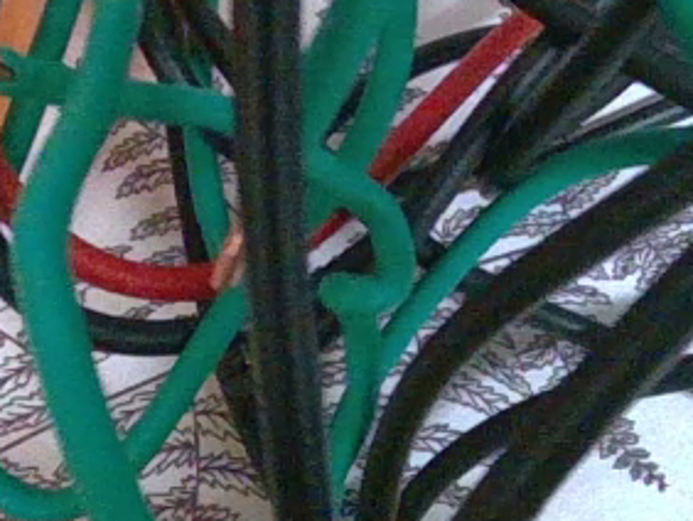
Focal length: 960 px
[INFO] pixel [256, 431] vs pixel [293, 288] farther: pixel [256, 431]
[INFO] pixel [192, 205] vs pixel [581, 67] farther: pixel [192, 205]
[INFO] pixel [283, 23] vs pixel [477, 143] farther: pixel [477, 143]
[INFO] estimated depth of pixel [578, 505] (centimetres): 10.0
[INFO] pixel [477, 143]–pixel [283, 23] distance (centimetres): 5.2
